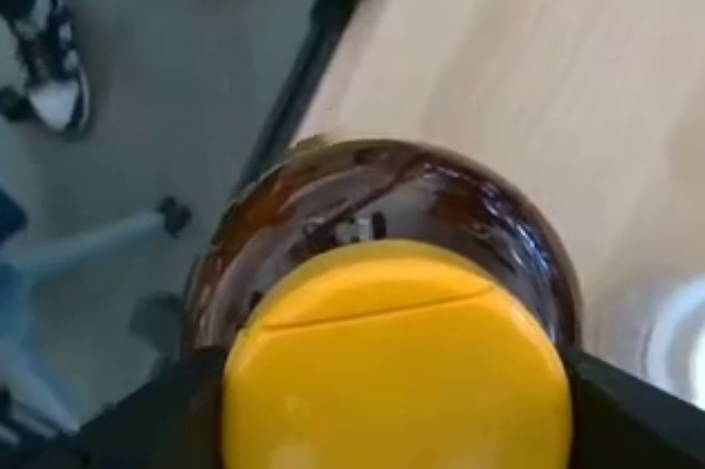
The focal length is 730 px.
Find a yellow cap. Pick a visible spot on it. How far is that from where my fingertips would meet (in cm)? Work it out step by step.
Where the fingertips would meet: pixel (398, 373), depth ≈ 10.9 cm
Yellow cap: pixel (400, 398), depth ≈ 9.0 cm
Forward = object depth - fingertip depth = 9.0 - 10.9 = -1.9 cm
Right of the fingertips ≈ -0.2 cm
Down from the fingertips ≈ 0.0 cm
Distance = sqrt(forward^2 + right^2 + down^2) = sqrt((-1.9)^2 + (-0.2)^2 + 0.0^2) = 1.9 cm
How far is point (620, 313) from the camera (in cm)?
24.6
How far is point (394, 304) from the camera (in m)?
0.088
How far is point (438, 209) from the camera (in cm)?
11.9
